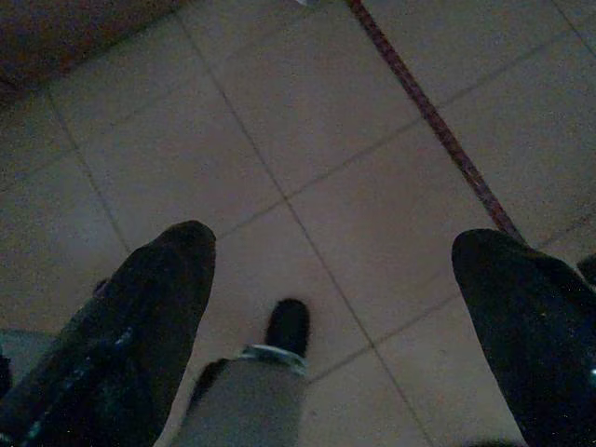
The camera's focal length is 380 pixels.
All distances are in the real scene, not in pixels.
Query: How far is the spot at pixel (569, 381) located from the spot at pixel (96, 236)? Use a full sentence.
Result: A string stretched from the spot at pixel (569, 381) to the spot at pixel (96, 236) would measure 72.2 cm.
Query: Depth comparison between the spot at pixel (96, 236) and the spot at pixel (569, 381): which is farther? Use a full sentence.
Result: Seen from the camera, of the spot at pixel (96, 236) and the spot at pixel (569, 381) the further one is the spot at pixel (96, 236).
Query: Which is farther away in this picture, the spot at pixel (320, 376) or the spot at pixel (153, 321)? Use a full sentence.
Result: Seen from the camera, of the spot at pixel (320, 376) and the spot at pixel (153, 321) the further one is the spot at pixel (320, 376).
Query: So is the spot at pixel (406, 108) further from the camera than 40 cm, would you say? True or false?
Result: True
Query: please estimate depth for the spot at pixel (466, 58)
Use a full sentence.
Result: The distance from the camera to the spot at pixel (466, 58) is 65.8 cm.
